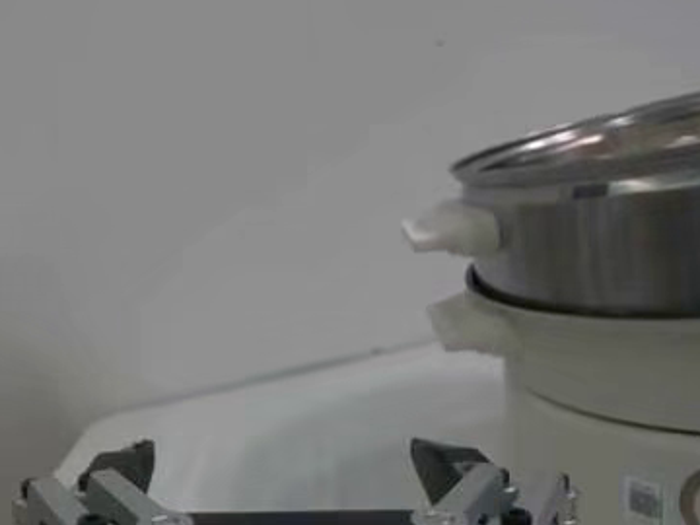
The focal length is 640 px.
the surface at (683, 125) behind the steamer @ (673, 286) (depth)	8.6 in
real distance the surface at (586, 129) to the steamer @ (673, 286)	9.8 in
estimated depth of the surface at (500, 236)	14.2 in
the surface at (158, 100) z-depth	27.7 in
